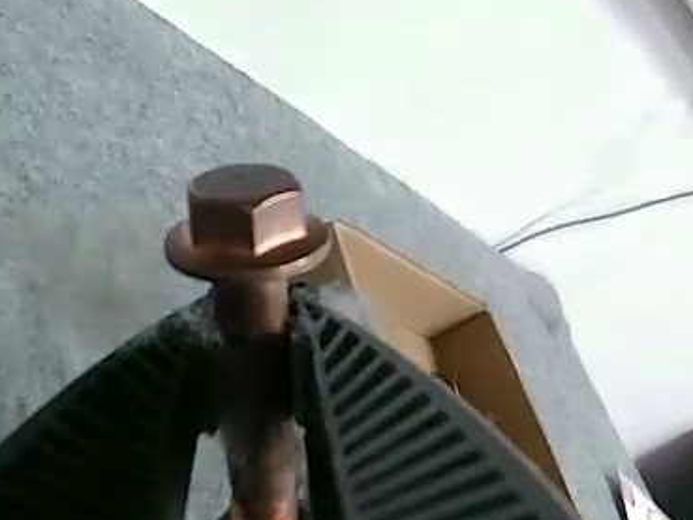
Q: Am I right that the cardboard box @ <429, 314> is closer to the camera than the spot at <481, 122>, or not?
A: yes
